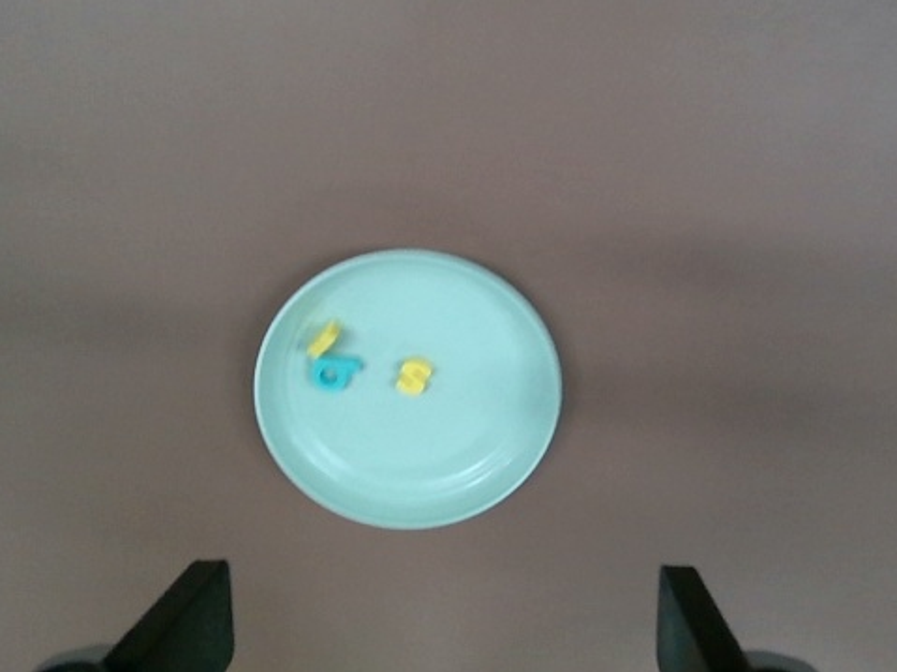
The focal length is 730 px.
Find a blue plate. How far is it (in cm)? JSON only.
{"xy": [422, 418], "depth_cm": 50.1}
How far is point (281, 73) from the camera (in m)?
0.43
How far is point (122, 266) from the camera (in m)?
0.46
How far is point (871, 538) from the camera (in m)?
0.55
